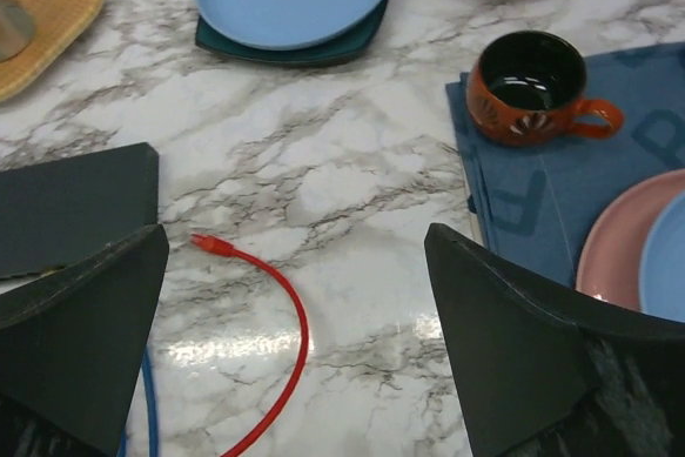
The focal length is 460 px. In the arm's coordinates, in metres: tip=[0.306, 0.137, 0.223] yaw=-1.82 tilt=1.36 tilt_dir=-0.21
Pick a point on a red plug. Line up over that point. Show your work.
Red plug: at (216, 246)
Going straight down, the gripper lands at: (359, 335)
Error right in the picture ≈ -0.108 m
Error up in the picture ≈ 0.071 m
Picture right, in the arm's axes = (cos(yaw), sin(yaw)) = (cos(-1.82), sin(-1.82)) = (-0.247, -0.969)
Picture up, in the arm's axes = (-sin(yaw), cos(yaw)) = (0.969, -0.247)
Move = error right × picture right + error up × picture up = -0.108 × (-0.247, -0.969) + 0.071 × (0.969, -0.247) = (0.095, 0.087) m
Target = tip + move = (0.306, 0.137) + (0.095, 0.087) = (0.401, 0.224) m
Length of the move = √(0.095² + 0.087²) = 0.129 m
Lined up before moving (within 0.02 m)? 0.129 ≥ 0.02, so no
